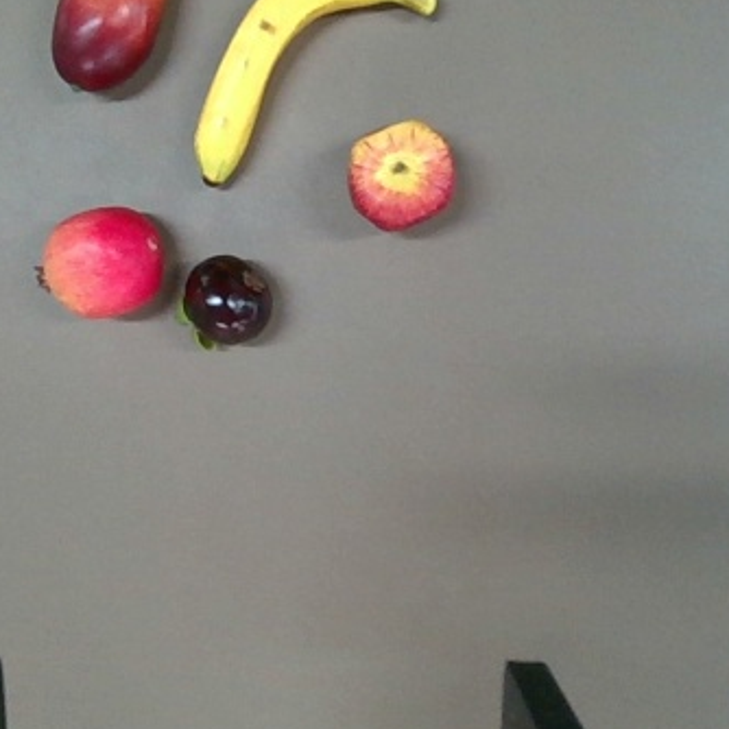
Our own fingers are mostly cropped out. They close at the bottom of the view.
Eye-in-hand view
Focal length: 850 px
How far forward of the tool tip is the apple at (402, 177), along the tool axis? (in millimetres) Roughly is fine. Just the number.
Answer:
367
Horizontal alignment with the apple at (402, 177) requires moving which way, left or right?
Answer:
right
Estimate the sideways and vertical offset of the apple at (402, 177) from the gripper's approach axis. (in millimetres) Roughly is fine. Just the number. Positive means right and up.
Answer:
(69, 157)
